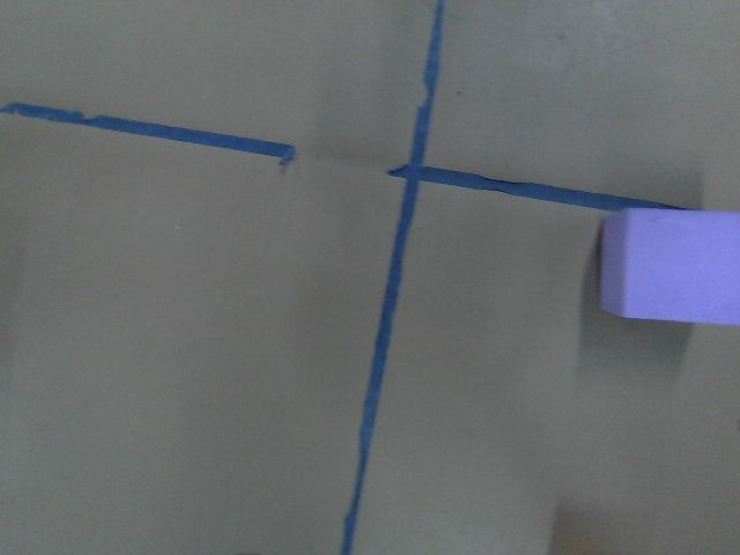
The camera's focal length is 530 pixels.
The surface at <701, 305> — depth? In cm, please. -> 28.8 centimeters.
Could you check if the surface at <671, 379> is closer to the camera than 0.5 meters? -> Yes.
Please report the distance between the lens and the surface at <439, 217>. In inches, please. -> 14.7 inches.
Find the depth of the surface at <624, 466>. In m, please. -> 0.353 meters.
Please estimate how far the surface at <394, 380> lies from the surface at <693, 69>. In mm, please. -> 283 millimeters.
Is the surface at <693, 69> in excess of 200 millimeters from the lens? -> Yes.
